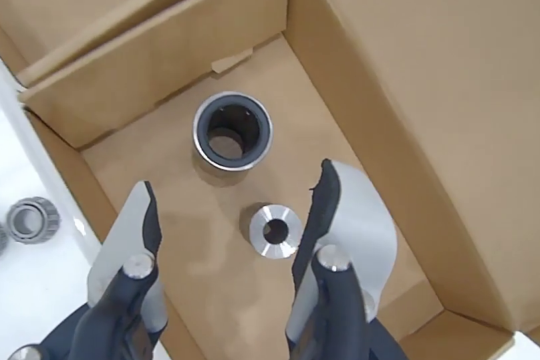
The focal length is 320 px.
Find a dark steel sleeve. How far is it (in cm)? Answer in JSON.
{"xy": [232, 129], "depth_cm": 24.3}
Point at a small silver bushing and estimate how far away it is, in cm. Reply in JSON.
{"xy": [278, 231], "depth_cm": 22.2}
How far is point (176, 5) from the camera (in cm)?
20.2
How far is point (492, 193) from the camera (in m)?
0.191
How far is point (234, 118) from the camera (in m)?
0.222
